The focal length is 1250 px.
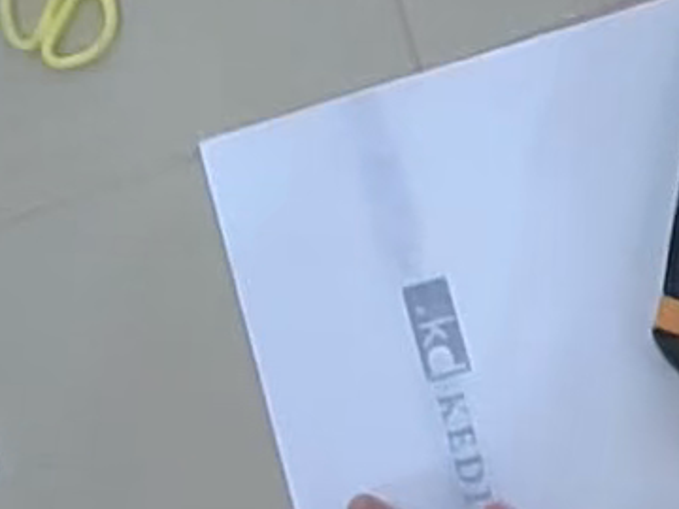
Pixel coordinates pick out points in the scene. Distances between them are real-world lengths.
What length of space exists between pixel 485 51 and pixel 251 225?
4.65 inches

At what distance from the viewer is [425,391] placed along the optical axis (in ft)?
1.63

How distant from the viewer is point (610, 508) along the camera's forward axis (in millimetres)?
478

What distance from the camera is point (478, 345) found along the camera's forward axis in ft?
1.62

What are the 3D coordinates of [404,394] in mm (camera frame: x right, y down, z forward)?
(27, 55, 499)

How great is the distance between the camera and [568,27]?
1.582 feet

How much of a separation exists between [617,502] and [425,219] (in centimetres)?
13.4

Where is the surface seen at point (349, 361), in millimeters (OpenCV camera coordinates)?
(6, 42, 505)

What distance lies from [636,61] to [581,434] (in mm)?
147

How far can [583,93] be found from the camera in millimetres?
480

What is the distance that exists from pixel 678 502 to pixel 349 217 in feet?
0.56

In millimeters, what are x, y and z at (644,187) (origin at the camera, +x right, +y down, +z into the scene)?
(119, -26, 475)

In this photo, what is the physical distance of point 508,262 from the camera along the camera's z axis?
492 millimetres

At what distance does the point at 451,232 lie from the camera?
497 mm

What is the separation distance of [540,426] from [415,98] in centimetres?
13.9

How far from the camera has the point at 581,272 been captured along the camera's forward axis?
48.4 cm

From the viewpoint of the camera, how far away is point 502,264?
492 millimetres
